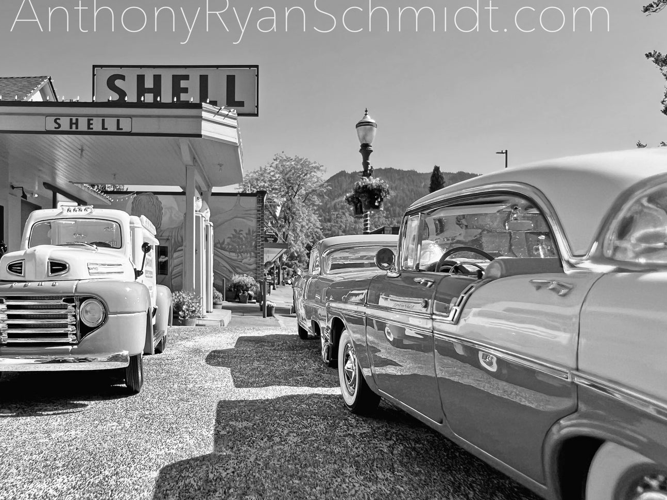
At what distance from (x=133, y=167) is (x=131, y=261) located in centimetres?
787

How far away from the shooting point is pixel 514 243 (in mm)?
3046

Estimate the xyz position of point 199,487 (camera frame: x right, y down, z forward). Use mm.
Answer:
(-691, 1221, 2865)

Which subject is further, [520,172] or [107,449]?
[107,449]

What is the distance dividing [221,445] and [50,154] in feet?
33.8

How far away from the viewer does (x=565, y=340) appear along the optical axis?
1850 mm

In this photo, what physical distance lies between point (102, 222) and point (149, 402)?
2.29 meters

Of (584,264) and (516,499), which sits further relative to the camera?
(516,499)

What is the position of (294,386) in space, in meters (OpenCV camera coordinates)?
(-0.37, 1.30, 5.29)

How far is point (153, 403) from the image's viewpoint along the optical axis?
15.1 ft

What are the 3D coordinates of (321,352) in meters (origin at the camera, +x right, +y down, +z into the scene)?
(-0.16, 1.36, 7.36)

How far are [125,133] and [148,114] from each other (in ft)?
1.81

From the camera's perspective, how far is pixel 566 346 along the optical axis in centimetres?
184

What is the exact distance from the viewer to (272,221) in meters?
49.9

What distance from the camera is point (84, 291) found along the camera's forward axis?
447 cm

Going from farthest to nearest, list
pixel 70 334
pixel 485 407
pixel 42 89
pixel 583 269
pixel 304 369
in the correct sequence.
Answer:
pixel 42 89
pixel 304 369
pixel 70 334
pixel 485 407
pixel 583 269

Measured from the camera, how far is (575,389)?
1.81 m

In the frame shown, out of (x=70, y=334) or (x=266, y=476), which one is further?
(x=70, y=334)

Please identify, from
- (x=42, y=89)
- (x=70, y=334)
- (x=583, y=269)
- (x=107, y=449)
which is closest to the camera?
(x=583, y=269)

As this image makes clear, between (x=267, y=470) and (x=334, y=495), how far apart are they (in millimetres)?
485

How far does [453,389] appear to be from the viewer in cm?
256

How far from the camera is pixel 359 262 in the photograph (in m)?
7.17

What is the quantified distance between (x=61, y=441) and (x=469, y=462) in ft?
8.46
